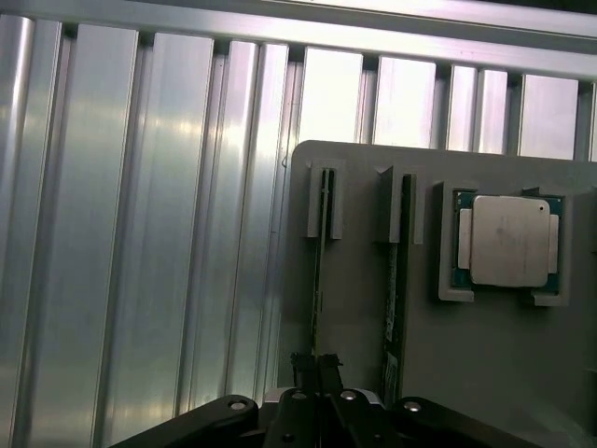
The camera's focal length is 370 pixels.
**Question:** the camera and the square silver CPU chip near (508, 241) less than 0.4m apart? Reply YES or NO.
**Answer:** YES

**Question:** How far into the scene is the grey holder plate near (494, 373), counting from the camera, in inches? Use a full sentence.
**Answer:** The z-distance from the camera to the grey holder plate near (494, 373) is 7.2in.

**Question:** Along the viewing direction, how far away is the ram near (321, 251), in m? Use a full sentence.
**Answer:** Relative to the camera, the ram near (321, 251) sits at a depth of 0.169m.

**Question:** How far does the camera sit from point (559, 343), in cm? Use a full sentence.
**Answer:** The estimated depth of point (559, 343) from the camera is 18.6cm.

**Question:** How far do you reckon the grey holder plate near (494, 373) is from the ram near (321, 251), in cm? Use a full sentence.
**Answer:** The grey holder plate near (494, 373) and the ram near (321, 251) sit about 11.0cm from each other.

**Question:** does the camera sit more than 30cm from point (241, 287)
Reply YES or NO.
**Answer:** NO

